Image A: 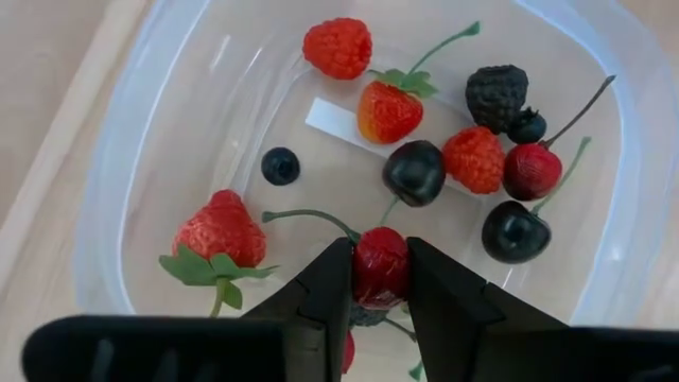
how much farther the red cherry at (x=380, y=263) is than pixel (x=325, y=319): 30 mm
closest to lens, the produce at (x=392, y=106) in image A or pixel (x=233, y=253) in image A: pixel (x=233, y=253) in image A
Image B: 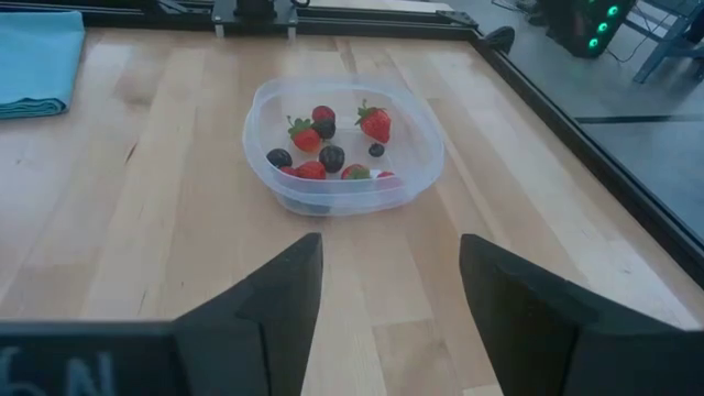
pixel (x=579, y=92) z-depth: 2385 mm
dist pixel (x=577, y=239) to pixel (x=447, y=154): 149 mm
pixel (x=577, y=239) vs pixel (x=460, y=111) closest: pixel (x=577, y=239)
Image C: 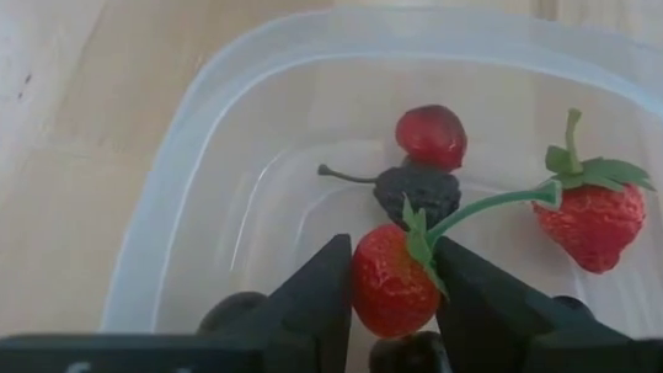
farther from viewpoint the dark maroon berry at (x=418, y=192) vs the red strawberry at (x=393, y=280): the dark maroon berry
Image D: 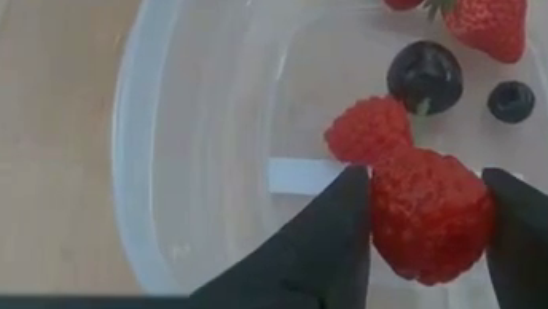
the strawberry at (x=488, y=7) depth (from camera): 155 mm
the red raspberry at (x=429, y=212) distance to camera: 94 mm
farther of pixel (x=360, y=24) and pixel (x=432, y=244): pixel (x=360, y=24)
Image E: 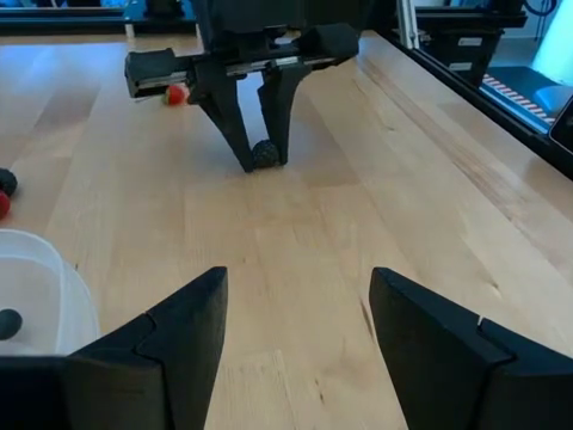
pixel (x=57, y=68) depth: 470 mm
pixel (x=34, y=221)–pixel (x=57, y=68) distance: 308 mm
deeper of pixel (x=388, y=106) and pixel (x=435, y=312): pixel (x=388, y=106)
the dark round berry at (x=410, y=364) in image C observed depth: 98 mm
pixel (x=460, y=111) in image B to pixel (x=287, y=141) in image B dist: 236 mm
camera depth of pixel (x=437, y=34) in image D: 184 mm
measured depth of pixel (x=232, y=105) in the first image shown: 147 mm
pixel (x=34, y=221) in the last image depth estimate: 256 mm
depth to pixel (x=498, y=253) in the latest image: 269 mm
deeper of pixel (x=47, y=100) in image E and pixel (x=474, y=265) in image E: pixel (x=47, y=100) in image E
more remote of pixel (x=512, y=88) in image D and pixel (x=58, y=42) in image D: pixel (x=58, y=42) in image D
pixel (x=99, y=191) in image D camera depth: 182 mm
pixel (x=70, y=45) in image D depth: 201 mm
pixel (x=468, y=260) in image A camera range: 154 mm
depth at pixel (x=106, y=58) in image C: 157 mm
